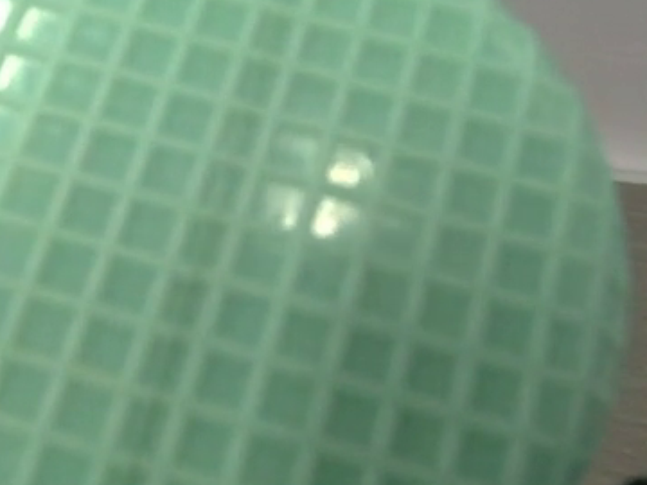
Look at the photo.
Q: how far between the spot at (631, 11) and the spot at (565, 4)
I need it in cm.
A: 4.7 cm
Q: Could you check if the spot at (644, 370) is closer to the camera than 30 cm? Yes or no?
A: No
Q: The spot at (327, 345) and the spot at (637, 457): which of them is farther from the lens?
A: The spot at (637, 457)
Q: How much distance separates the camera from the spot at (565, 4)? I need it in cm.
A: 61.4 cm
Q: Estimate the camera's range to the spot at (631, 11). I need it in cm.
A: 59.7 cm
